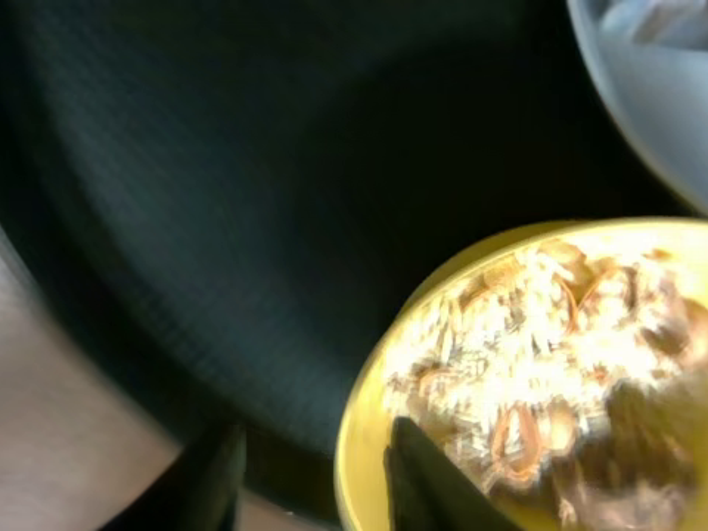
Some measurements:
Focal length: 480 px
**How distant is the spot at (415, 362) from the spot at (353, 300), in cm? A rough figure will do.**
About 3 centimeters.

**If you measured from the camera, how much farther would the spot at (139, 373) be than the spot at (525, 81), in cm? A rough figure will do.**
About 2 centimeters.

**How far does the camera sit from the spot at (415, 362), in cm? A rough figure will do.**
About 14 centimeters.

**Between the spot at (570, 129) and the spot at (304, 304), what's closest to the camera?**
The spot at (570, 129).

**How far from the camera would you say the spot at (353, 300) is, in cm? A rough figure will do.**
About 15 centimeters.

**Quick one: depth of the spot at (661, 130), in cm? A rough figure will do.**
About 13 centimeters.

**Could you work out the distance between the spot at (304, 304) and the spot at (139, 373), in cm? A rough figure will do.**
About 6 centimeters.

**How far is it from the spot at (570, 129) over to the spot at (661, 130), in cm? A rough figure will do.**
About 2 centimeters.

